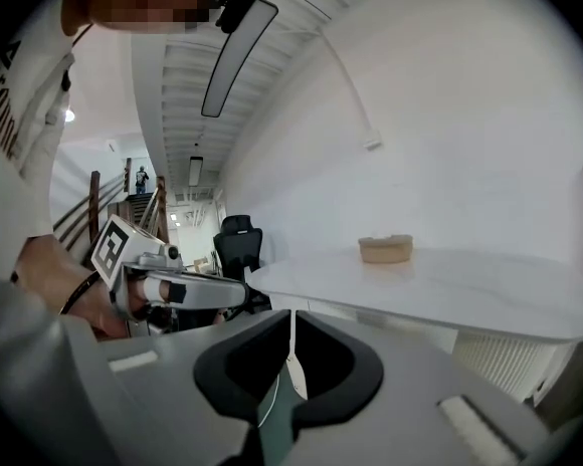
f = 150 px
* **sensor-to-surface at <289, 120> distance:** 4.1 ft
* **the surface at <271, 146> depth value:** 5.1 ft
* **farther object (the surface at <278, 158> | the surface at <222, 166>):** The surface at <222, 166>
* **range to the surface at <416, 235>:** 2.1 ft
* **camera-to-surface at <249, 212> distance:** 7.2 ft
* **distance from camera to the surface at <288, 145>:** 4.3 ft
